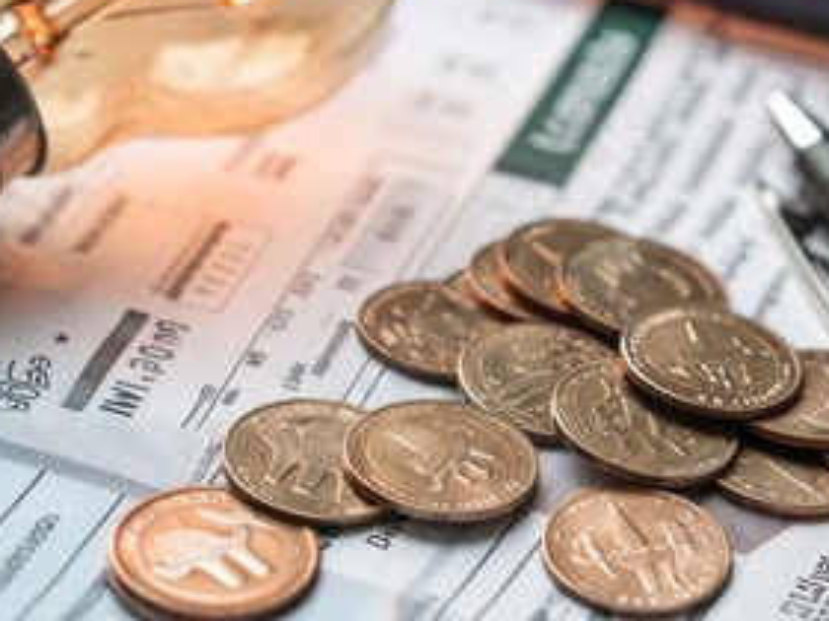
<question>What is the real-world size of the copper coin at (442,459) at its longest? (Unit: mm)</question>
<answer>18 millimetres</answer>
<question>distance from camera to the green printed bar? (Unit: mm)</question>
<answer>384 millimetres</answer>
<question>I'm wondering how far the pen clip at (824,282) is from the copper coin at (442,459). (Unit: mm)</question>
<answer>51 millimetres</answer>
